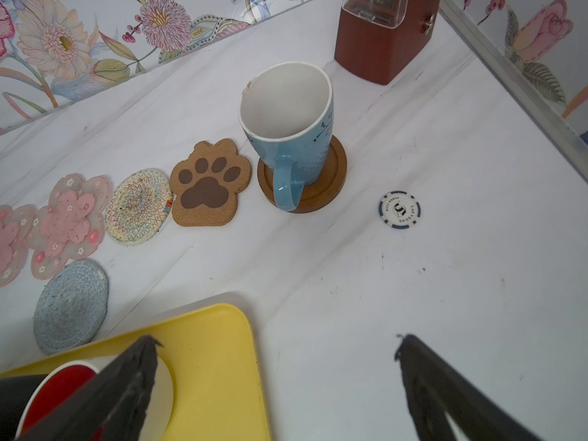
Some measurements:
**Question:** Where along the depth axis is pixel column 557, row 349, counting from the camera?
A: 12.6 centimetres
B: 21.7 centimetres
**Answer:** B: 21.7 centimetres

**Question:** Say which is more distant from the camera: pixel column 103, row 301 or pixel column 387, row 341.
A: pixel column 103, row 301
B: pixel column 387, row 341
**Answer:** A: pixel column 103, row 301

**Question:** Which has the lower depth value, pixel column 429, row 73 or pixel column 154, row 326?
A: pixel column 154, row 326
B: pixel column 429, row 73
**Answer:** A: pixel column 154, row 326

